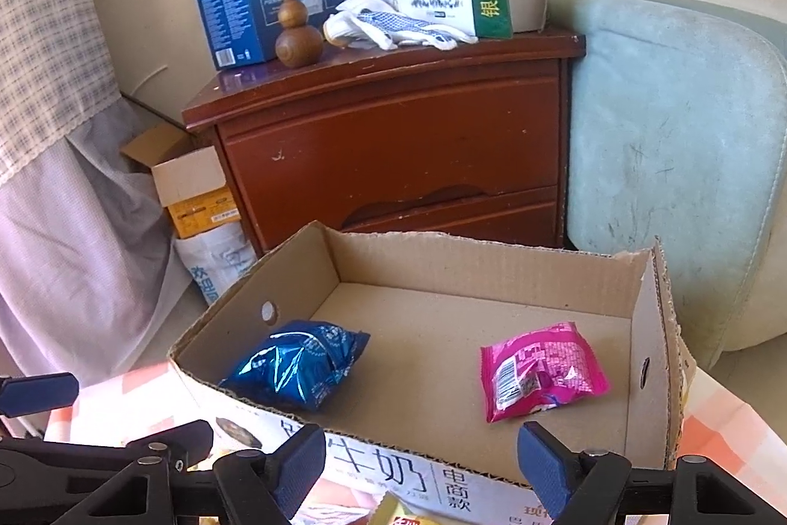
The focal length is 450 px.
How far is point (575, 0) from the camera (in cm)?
42.7
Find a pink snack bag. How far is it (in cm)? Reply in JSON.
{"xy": [543, 371], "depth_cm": 26.3}
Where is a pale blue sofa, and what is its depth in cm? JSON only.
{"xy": [675, 136], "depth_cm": 36.1}
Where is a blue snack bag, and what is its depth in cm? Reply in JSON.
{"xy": [302, 362], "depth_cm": 26.2}
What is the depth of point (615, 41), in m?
0.391
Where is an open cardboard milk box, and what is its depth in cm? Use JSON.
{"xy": [657, 341], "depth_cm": 23.2}
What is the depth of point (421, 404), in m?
0.303
